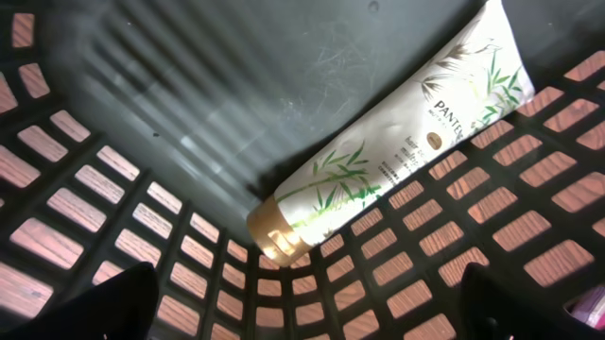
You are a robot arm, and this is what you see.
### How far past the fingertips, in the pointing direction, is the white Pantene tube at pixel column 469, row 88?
11.8 centimetres.

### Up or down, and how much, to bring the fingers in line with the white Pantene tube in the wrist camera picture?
Up: 3.6 centimetres.

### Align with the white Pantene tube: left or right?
Right.

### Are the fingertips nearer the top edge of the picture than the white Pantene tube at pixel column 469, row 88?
No.

